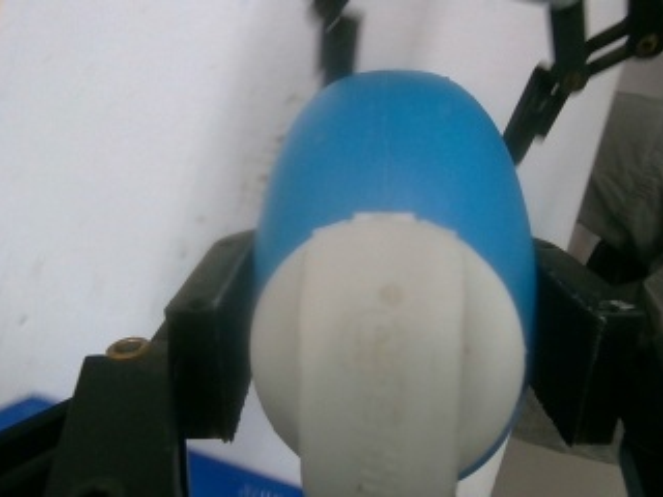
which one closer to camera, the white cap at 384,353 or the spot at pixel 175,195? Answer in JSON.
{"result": "white cap at 384,353"}
